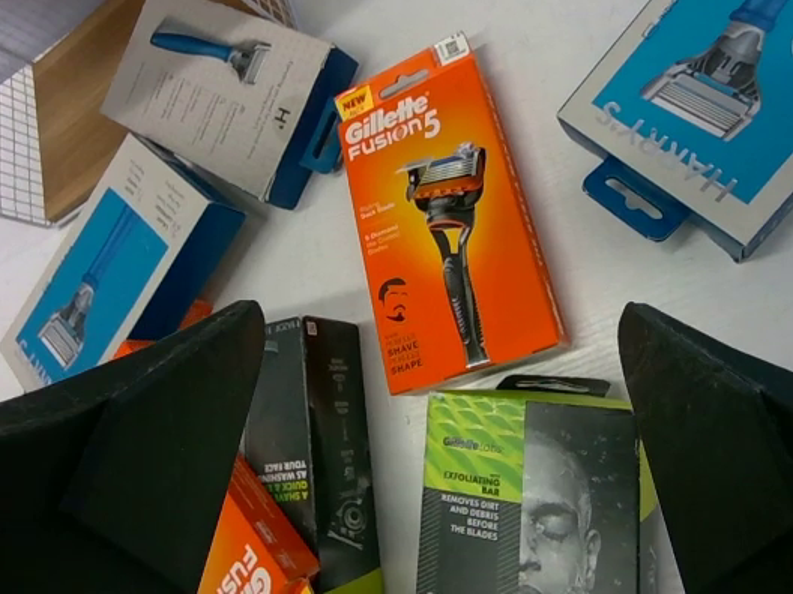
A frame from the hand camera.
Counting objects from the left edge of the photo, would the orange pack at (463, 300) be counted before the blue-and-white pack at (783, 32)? Yes.
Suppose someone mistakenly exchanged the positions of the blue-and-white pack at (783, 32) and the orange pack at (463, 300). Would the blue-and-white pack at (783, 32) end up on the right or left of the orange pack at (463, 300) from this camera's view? Left.
